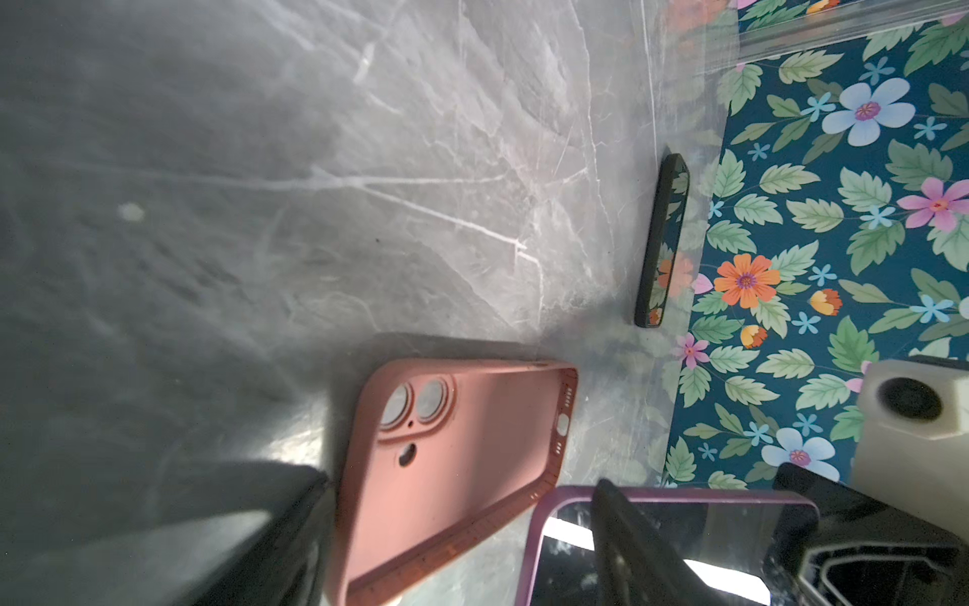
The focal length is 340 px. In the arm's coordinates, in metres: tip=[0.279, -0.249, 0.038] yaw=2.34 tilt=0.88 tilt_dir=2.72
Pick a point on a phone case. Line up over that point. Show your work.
Phone case: pixel (445, 461)
Spot straight below the gripper: (397, 459)
Gap right in the image ~ 0.023 m
Gap up in the image ~ -0.012 m
Image right, in the arm's axes = (cos(yaw), sin(yaw)) = (cos(2.34), sin(2.34)) = (-0.696, 0.718)
Image up, in the arm's axes = (-sin(yaw), cos(yaw)) = (-0.718, -0.696)
Move = gap right * image right + gap up * image up = 0.023 * (-0.696, 0.718) + (-0.012) * (-0.718, -0.696) = (-0.007, 0.025) m
New position = tip + move = (0.279, -0.249) + (-0.007, 0.025) = (0.272, -0.224) m
Distance to move = sqrt((-0.007)**2 + 0.025**2) = 0.026 m
Already lined up (within 0.02 m)? 0.026 >= 0.02, so no
